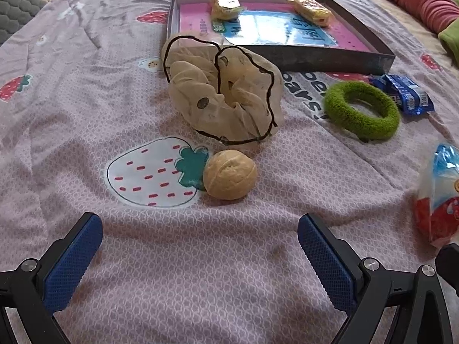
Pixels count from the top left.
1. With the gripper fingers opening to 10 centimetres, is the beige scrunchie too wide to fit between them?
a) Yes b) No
b
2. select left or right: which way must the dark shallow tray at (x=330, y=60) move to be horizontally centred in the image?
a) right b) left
b
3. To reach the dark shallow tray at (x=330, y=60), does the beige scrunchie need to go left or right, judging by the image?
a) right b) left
a
